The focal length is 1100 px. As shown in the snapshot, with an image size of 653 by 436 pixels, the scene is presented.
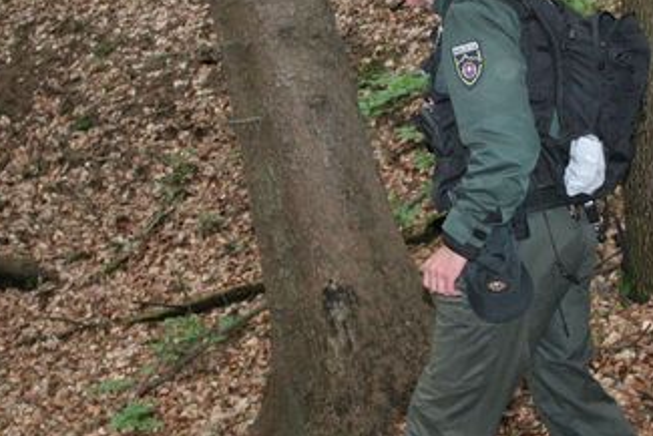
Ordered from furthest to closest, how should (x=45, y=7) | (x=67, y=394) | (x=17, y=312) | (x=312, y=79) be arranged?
(x=45, y=7), (x=17, y=312), (x=67, y=394), (x=312, y=79)

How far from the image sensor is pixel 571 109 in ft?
11.6

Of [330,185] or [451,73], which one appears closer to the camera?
[451,73]

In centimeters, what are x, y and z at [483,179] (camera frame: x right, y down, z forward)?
(48, -12, 338)

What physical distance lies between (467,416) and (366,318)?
1.48 m

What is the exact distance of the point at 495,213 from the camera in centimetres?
342

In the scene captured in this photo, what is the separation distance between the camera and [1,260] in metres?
9.75

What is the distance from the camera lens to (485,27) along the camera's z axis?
343cm

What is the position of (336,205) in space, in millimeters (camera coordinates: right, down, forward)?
(48, -56, 5173)

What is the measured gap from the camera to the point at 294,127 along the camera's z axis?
5094mm

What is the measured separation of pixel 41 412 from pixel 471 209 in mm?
5053

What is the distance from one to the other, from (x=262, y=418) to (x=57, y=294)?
3.94m

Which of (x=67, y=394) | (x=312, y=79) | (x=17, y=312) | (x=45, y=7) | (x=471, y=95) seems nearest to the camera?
(x=471, y=95)

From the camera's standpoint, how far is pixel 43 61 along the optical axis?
1258 centimetres

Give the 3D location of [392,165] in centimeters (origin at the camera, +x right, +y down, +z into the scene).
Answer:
(52, -41, 868)

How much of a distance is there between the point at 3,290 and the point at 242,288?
2761 millimetres

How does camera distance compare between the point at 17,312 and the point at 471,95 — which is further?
the point at 17,312

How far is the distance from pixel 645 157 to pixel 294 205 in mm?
1799

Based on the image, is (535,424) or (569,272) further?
(535,424)

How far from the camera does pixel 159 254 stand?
9.10 meters

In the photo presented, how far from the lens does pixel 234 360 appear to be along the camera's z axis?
727 cm

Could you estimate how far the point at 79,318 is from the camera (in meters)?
8.77

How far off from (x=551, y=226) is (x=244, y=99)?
2.02 m
